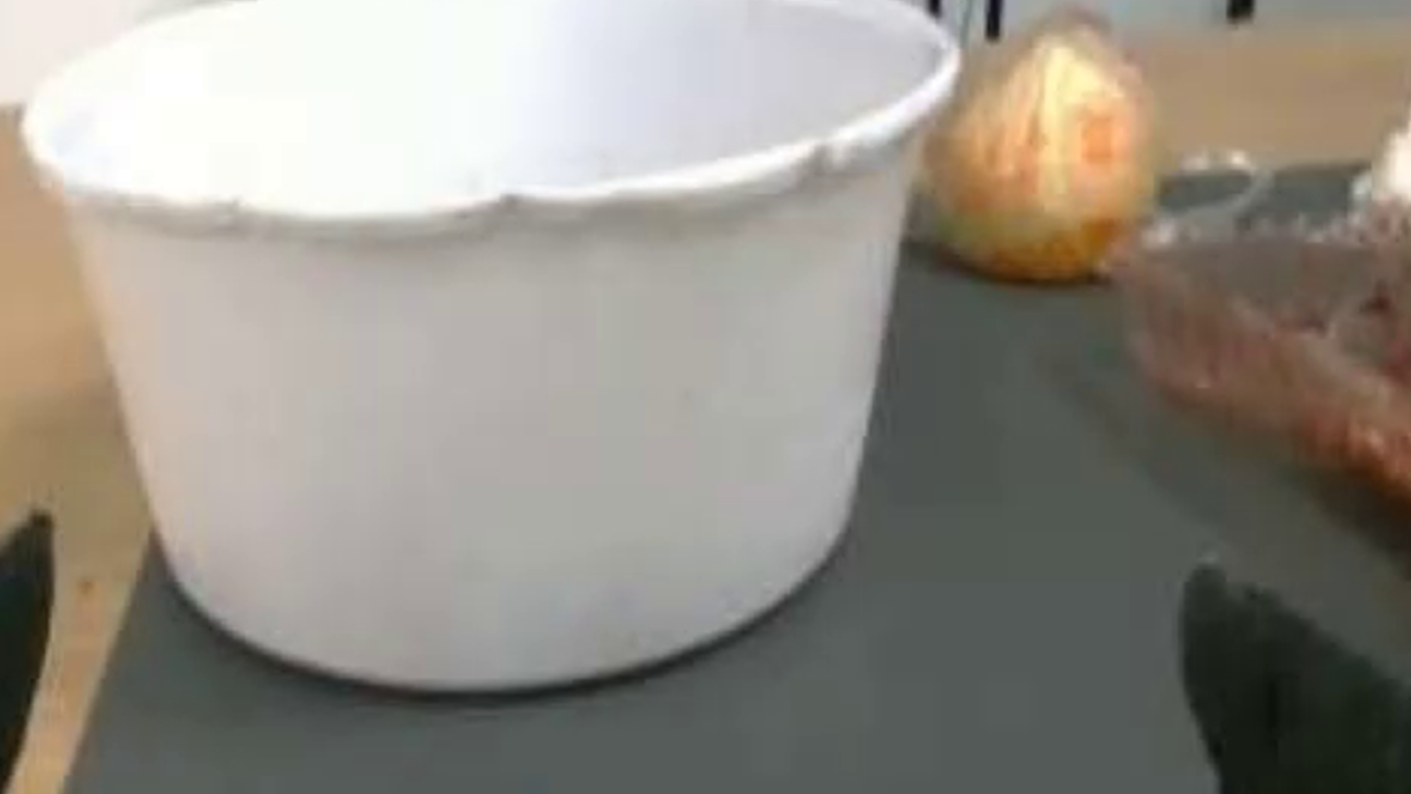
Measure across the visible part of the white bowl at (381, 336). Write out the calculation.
Real span ≈ 17.9 cm
Opposite edges: (109, 360), (887, 293)
Span in pixels = √((887 − 109)² + (360 − 293)²) = 781 px
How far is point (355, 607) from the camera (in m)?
0.33
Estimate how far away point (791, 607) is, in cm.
35.7
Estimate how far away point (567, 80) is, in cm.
47.2
